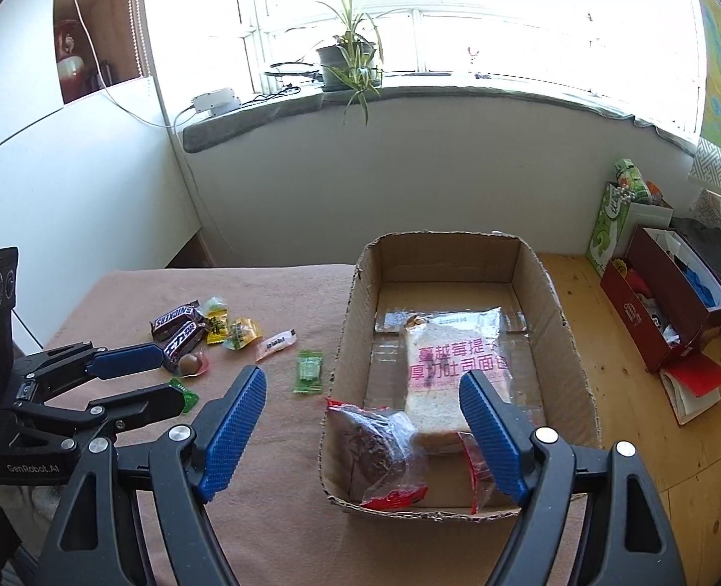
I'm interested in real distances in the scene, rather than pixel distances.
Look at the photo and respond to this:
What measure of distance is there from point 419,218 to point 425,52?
89.9 centimetres

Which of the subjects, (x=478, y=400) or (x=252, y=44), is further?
(x=252, y=44)

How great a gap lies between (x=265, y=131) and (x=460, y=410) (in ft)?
2.372

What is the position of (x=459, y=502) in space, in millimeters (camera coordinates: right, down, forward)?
(69, 147, 170)

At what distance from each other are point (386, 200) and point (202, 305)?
0.521 meters

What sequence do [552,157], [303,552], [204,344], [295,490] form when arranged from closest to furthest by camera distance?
[303,552]
[295,490]
[204,344]
[552,157]

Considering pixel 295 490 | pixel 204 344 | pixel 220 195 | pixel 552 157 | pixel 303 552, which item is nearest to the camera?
pixel 303 552

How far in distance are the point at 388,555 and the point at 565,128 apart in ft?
2.691

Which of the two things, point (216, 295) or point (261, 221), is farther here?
point (261, 221)

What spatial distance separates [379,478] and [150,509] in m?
0.217

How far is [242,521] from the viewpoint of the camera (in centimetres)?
17.3

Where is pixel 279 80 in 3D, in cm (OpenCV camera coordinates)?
(-36.2, -94.5, 109.9)

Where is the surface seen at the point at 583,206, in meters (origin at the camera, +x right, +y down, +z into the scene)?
(0.599, -0.233, 0.643)

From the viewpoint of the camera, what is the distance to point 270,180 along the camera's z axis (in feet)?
2.418

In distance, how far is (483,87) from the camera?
1.697 ft

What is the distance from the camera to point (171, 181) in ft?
2.368

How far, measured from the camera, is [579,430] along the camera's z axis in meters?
0.156

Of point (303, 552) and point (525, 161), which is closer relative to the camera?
point (303, 552)

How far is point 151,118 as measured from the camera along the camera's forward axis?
1.927 ft

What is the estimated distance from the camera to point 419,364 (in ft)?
0.743

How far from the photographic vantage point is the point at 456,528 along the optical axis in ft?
0.517

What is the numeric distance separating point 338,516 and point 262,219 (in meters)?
0.783

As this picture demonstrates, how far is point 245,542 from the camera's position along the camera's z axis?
160mm
